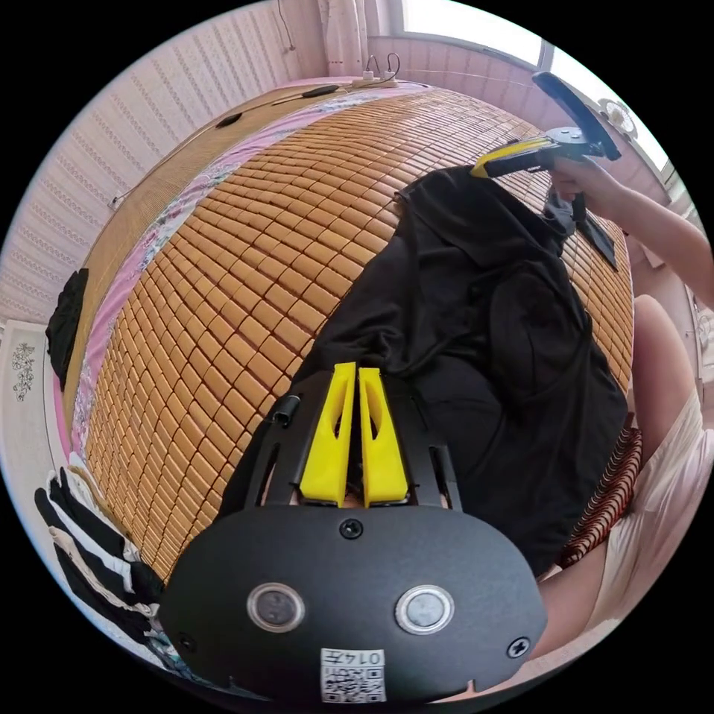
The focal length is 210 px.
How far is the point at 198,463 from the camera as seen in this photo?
18.1 cm

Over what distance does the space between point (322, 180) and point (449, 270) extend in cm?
23.5

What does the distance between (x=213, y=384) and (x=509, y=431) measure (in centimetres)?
31.1

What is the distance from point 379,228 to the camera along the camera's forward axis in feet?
0.737

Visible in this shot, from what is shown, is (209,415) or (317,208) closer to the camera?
(209,415)

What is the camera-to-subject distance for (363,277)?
20.8 centimetres

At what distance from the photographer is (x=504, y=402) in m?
0.172

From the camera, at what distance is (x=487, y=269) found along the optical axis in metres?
0.193

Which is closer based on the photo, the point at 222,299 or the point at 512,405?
the point at 512,405

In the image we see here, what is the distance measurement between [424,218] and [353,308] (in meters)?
0.149

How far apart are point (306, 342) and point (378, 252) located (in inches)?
4.97

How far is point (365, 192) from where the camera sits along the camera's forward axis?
0.239 m

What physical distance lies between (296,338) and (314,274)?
0.243ft

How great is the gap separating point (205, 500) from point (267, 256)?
0.306 m

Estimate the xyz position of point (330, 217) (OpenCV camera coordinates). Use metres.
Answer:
(-0.034, -0.178, 0.233)

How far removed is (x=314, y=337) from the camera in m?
0.202

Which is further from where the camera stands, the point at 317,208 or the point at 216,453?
the point at 317,208

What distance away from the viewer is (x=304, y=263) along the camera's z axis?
0.724 ft

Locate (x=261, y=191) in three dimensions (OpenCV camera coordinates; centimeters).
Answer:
(-15.4, -26.8, 25.9)

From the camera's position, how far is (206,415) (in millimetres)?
191

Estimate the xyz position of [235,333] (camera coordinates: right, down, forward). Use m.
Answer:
(-0.133, -0.027, 0.208)
